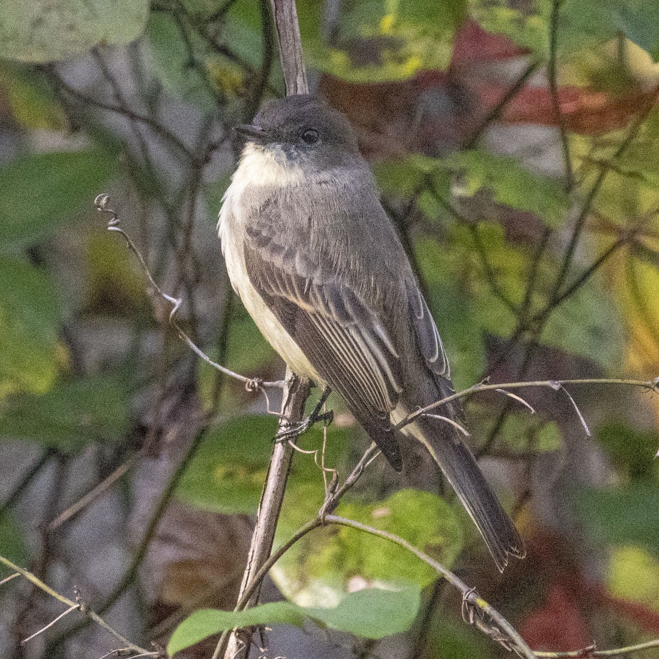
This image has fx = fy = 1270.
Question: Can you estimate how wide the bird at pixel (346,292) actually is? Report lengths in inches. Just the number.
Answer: 2.0

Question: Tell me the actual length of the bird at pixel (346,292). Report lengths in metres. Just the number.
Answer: 0.164

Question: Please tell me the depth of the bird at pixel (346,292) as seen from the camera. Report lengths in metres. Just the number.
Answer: 0.401

